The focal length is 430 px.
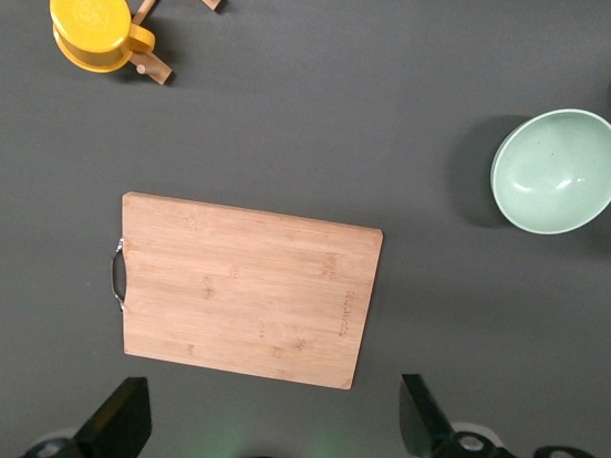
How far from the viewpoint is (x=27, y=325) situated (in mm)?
617

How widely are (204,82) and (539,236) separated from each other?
0.45m

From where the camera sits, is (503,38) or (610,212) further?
(610,212)

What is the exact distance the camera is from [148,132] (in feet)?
1.72

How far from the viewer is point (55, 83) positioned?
0.51 metres

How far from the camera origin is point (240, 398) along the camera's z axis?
631mm

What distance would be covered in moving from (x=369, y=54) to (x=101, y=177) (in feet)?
1.18

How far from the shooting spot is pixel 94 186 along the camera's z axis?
548 millimetres

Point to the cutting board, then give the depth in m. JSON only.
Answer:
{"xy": [245, 298], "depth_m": 0.568}

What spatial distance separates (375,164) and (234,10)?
0.23m

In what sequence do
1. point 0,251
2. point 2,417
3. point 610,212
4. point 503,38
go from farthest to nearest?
point 2,417 → point 0,251 → point 610,212 → point 503,38

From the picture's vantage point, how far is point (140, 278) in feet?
1.87

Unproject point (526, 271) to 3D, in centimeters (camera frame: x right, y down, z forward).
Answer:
(28.3, 5.5, 54.7)

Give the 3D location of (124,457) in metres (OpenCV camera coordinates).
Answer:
(-0.055, 0.069, 0.126)

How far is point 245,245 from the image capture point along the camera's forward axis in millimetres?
545

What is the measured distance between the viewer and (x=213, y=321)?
1.913ft

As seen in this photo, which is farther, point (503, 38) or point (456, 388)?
point (456, 388)

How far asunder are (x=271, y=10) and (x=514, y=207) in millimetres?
352
